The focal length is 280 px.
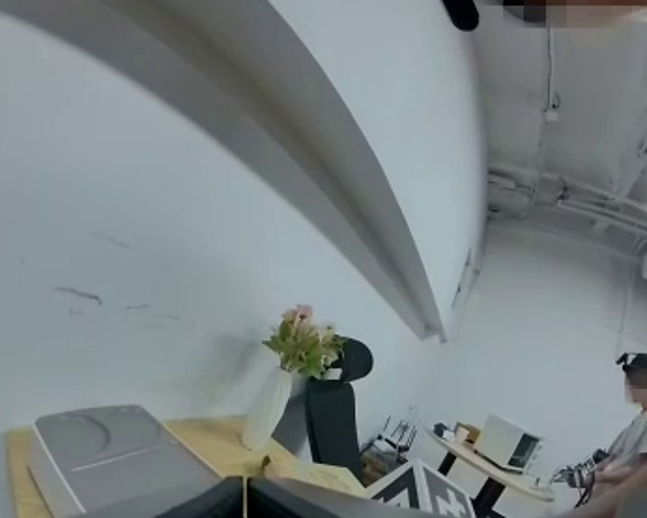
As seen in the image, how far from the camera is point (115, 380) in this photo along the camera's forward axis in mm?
390

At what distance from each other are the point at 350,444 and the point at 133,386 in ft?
3.01

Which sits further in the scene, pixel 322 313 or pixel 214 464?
pixel 322 313

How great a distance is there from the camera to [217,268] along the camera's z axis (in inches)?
22.90

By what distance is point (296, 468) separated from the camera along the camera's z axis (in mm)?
505

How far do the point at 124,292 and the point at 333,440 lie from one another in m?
0.82

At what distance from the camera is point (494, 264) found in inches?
145.09

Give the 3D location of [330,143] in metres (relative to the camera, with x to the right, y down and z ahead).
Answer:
(0.023, -0.293, 0.741)

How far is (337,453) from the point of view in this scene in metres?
0.84

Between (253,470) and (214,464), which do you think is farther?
(253,470)

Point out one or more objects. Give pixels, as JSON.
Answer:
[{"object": "person", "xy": [636, 410]}]

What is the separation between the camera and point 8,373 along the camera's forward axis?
0.753ft

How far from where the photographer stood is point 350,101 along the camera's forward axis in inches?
23.83

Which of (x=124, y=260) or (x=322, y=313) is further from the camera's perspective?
(x=322, y=313)

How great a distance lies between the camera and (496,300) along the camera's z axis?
3.50 m

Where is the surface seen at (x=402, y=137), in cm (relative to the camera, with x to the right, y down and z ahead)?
(24.1, -36.4, 87.5)

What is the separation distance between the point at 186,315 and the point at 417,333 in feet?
8.05

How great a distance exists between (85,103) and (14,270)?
10.63 inches
